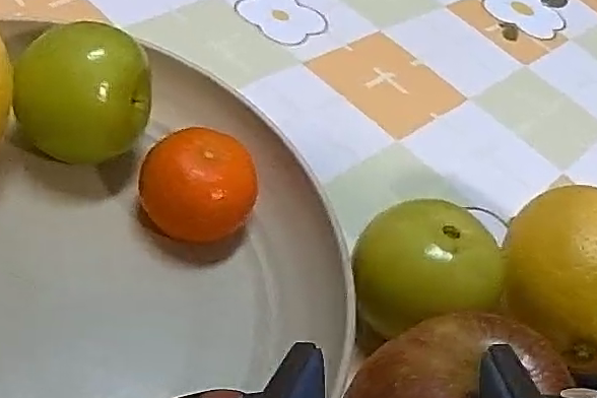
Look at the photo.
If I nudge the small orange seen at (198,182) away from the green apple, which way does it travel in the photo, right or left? right
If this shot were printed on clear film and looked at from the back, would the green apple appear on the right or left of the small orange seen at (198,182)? right
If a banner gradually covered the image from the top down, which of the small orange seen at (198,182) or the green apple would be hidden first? the green apple
